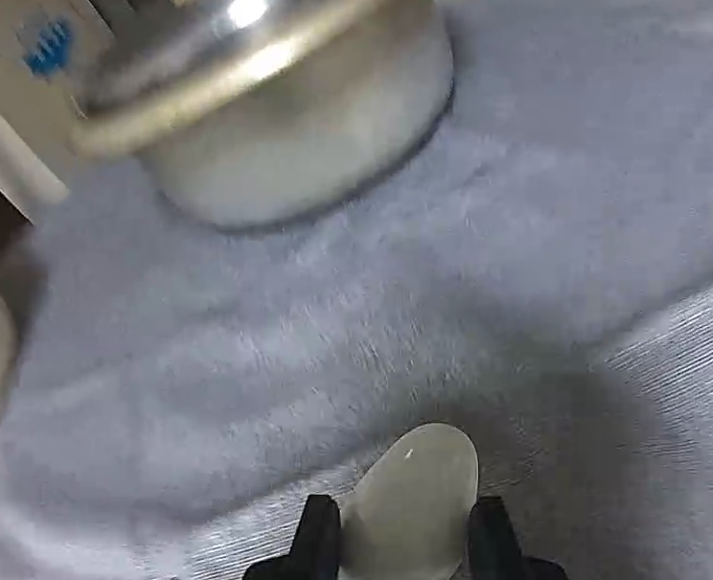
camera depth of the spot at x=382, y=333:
0.22 meters
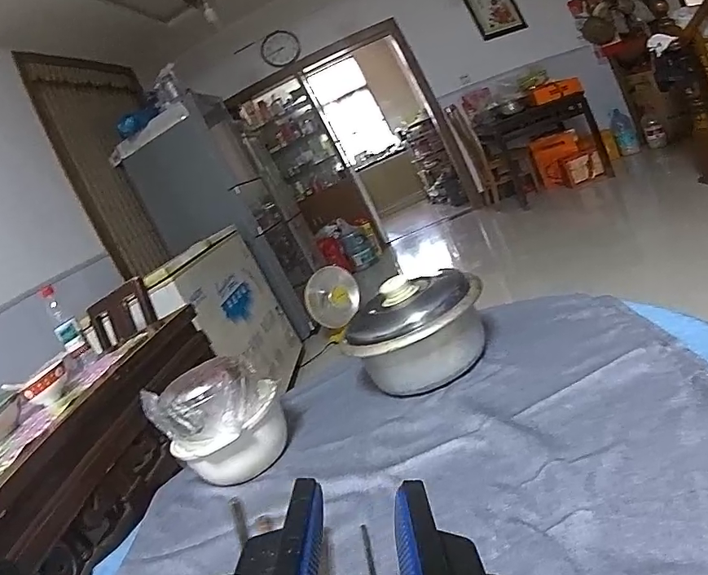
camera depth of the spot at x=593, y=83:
4.24 meters
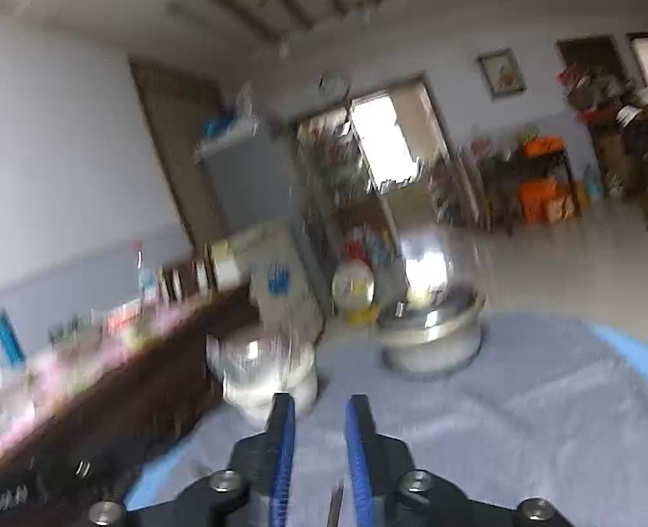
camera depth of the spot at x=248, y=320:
1.14 meters
